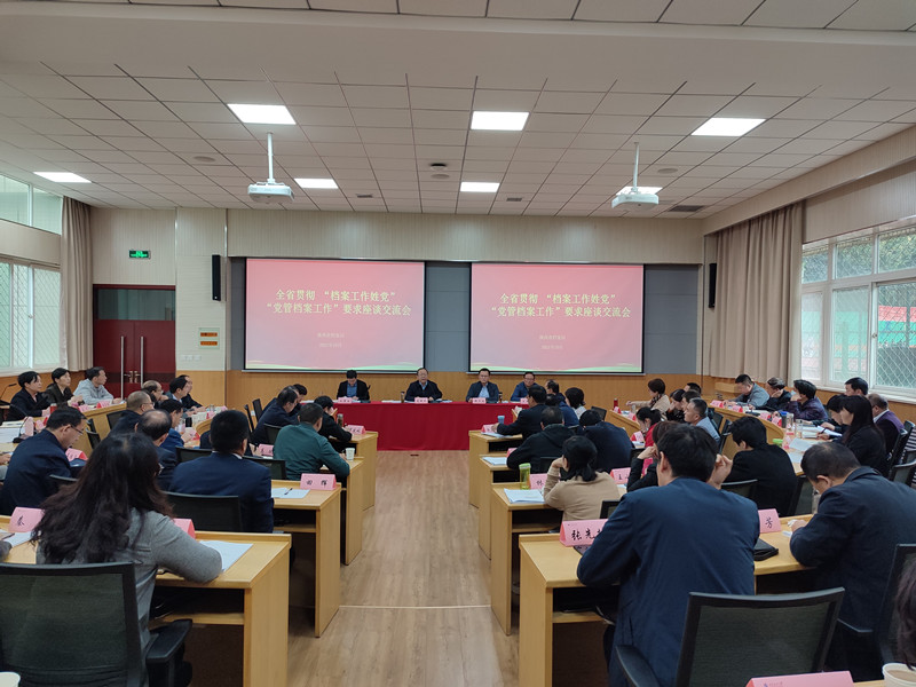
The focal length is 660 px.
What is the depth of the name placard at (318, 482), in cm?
423.0
